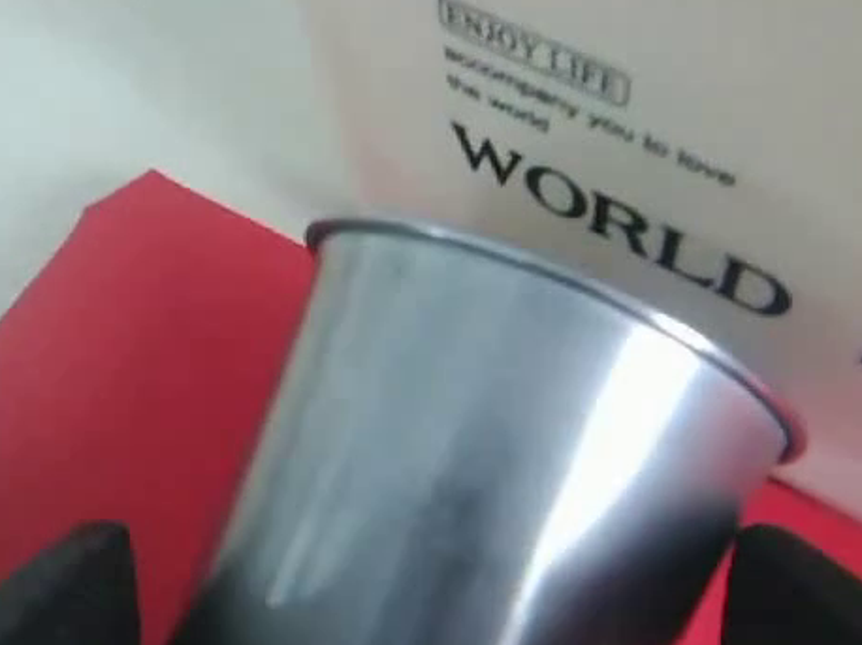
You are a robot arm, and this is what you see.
distance from fingertips to the red cloth seen at (111,401): 8.5 centimeters
